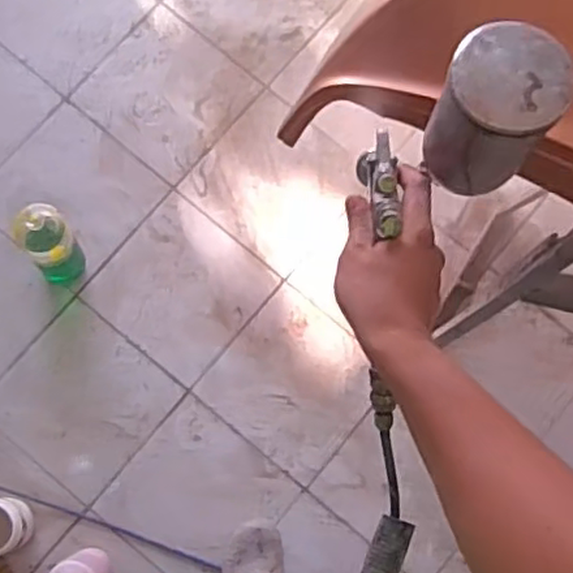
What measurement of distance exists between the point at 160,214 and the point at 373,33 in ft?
2.93

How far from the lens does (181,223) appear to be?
1.59 metres

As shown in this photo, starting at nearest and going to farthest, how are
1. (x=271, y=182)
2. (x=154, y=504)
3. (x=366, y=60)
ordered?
(x=366, y=60), (x=154, y=504), (x=271, y=182)

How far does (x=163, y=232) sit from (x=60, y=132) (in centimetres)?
33.3

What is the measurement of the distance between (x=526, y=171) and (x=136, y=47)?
3.983 feet

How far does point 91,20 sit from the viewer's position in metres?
1.75

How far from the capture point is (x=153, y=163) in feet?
5.34

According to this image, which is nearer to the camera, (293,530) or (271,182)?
(293,530)

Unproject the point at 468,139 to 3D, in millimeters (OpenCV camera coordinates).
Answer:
(118, -94, 510)

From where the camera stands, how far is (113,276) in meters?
1.54

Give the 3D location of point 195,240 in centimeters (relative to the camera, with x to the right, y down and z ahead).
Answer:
(-19.8, -9.3, 158.2)

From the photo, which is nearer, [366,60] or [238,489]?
[366,60]

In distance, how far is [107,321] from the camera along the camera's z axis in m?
1.52

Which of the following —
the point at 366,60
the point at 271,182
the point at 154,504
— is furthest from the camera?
the point at 271,182

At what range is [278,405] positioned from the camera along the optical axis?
1516 mm

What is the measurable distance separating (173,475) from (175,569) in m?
0.18

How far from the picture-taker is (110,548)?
1393 mm

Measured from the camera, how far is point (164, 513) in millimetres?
1420

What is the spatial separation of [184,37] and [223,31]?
0.09 metres

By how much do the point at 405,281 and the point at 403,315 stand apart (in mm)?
26

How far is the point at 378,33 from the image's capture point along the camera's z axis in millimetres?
785

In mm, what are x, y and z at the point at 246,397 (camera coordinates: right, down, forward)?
(-86, 236, 1514)

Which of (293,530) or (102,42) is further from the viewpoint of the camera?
(102,42)
